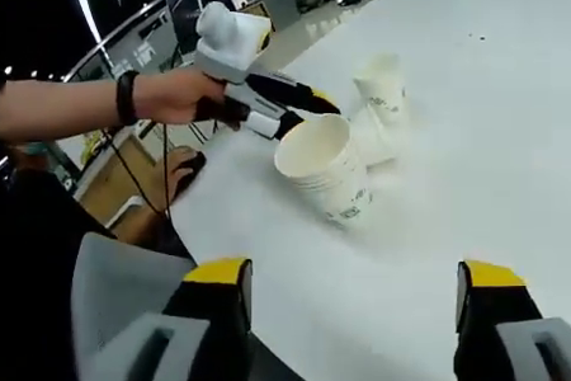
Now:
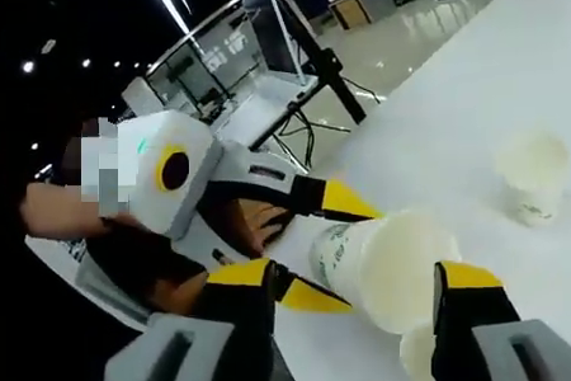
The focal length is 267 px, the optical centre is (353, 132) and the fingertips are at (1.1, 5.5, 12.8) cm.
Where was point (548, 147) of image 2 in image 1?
[384, 58]
